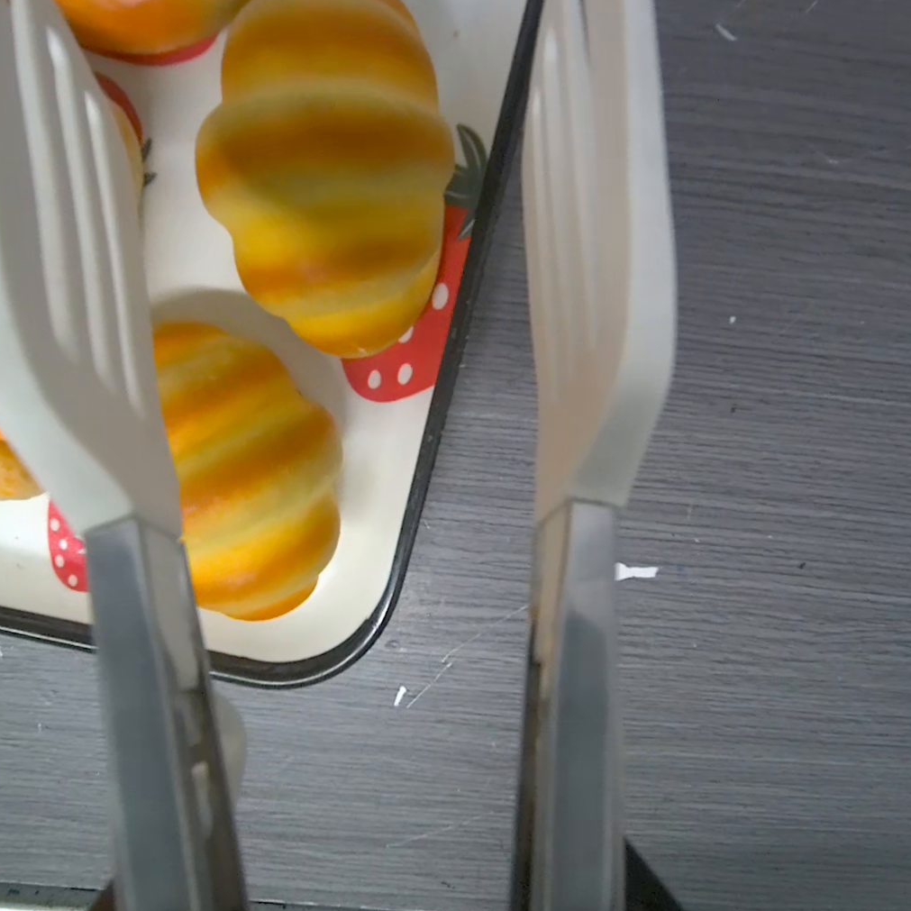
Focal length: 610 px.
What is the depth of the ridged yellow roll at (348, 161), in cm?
15.7
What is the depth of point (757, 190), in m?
0.196
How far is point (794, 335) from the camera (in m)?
0.208
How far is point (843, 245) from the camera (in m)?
0.201
